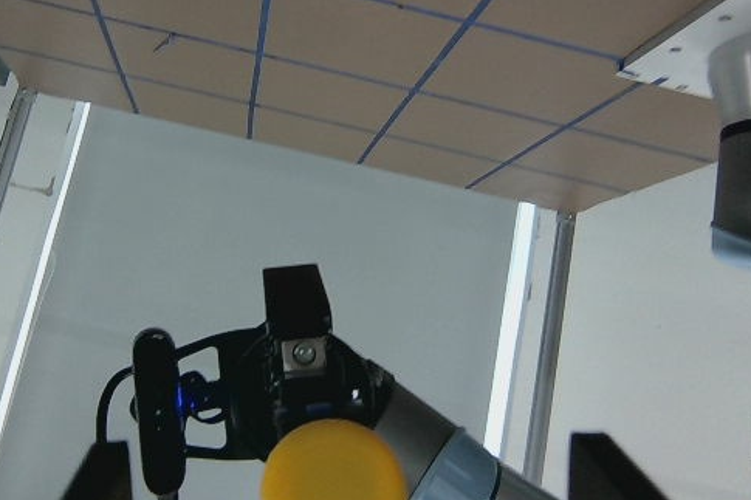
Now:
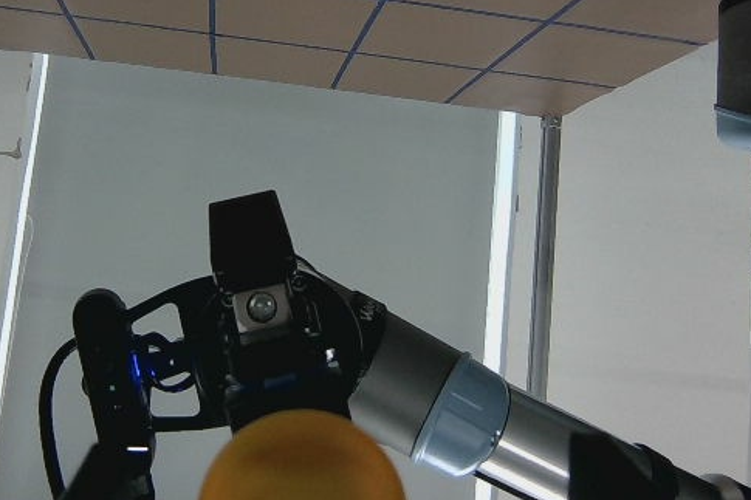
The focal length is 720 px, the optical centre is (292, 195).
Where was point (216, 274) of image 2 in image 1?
moved
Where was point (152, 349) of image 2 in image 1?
moved
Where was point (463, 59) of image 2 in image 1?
[485, 151]
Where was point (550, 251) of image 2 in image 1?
[555, 343]
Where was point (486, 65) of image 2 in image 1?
[507, 159]
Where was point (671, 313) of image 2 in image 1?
[676, 418]
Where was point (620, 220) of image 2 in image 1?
[631, 319]
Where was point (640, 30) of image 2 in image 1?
[652, 143]
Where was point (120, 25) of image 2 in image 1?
[167, 87]
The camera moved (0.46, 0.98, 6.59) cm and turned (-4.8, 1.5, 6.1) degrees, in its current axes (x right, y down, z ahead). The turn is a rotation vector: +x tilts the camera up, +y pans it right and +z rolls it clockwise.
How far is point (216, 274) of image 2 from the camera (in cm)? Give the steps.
Same point in image 1: it moved, so can't triangulate
Depth ≈ 26.3 cm
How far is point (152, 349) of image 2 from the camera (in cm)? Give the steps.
Same point in image 1: it moved, so can't triangulate
Depth ≈ 34.8 cm
